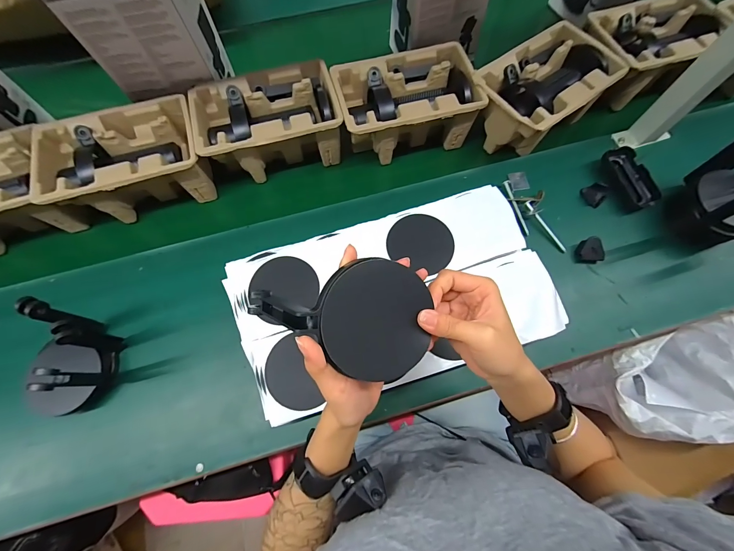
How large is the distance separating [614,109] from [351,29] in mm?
596

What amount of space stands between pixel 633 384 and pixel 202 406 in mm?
907

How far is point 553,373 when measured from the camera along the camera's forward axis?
0.926 meters

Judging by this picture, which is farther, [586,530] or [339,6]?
[339,6]

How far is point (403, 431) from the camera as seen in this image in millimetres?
521

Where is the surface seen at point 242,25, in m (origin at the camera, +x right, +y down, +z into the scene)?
(-0.286, -0.572, 0.730)

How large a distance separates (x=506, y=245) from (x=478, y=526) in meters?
0.355

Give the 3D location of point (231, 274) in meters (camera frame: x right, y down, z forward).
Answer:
(-0.192, -0.001, 0.455)

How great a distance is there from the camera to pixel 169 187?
536 millimetres

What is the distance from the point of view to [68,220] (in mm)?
517

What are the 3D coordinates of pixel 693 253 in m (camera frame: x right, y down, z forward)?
(0.510, -0.035, 0.496)

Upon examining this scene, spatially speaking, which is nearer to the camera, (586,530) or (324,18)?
(586,530)

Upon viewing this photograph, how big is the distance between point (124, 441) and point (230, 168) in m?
0.446

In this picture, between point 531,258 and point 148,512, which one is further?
point 148,512

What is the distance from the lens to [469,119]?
51.7 cm

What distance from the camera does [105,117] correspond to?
494mm

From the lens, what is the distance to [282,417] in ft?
1.301

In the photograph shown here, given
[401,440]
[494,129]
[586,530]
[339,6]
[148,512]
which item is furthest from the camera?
[339,6]

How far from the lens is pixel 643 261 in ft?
1.660

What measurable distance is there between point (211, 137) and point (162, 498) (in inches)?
27.84

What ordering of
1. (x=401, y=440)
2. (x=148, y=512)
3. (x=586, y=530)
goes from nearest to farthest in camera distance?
1. (x=586, y=530)
2. (x=401, y=440)
3. (x=148, y=512)

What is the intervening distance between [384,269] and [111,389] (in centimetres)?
45.8

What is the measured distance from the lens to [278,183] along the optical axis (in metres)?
0.604
